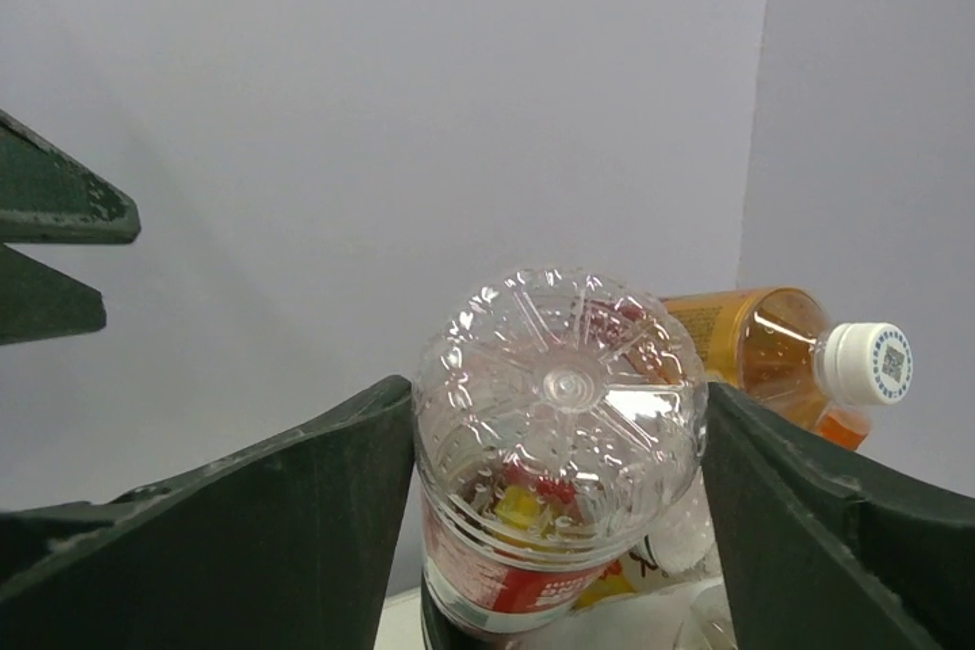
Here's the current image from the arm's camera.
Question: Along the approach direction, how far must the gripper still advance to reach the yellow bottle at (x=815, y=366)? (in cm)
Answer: 5.0

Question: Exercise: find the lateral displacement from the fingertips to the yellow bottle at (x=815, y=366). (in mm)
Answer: right by 99

